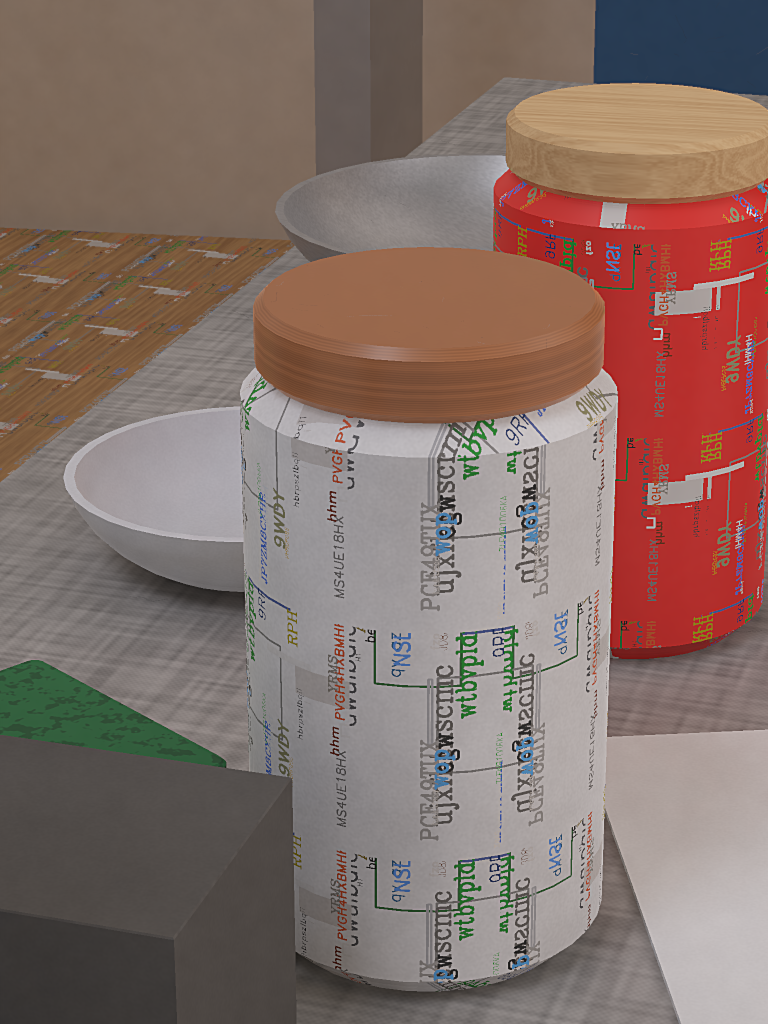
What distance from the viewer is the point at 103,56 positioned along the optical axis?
4109mm

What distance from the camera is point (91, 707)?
59.8 cm

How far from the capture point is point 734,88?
6.262 ft

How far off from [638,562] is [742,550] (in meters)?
0.031

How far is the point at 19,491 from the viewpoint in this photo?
31.86 inches

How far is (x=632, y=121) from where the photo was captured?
2.184ft

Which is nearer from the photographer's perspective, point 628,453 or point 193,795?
point 193,795

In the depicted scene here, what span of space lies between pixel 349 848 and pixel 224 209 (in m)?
3.686

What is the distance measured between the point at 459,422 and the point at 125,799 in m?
0.095

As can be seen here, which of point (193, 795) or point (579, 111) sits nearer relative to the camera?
point (193, 795)

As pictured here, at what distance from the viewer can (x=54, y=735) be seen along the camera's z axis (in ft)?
1.921

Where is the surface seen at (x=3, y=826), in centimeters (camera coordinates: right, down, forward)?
(-7.0, 5.8, 49.0)

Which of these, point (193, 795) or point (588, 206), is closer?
point (193, 795)

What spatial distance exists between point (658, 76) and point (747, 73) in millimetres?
65

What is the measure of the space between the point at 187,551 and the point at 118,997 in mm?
256

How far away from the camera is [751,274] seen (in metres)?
0.663

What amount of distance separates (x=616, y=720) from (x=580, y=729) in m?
0.129

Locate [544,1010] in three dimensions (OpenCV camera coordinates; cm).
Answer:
(3.3, 10.2, 54.4)

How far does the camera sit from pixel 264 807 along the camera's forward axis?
0.497m

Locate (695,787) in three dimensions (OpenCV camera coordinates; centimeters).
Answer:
(7.4, 6.5, 63.0)

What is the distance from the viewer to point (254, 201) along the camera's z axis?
415.9cm
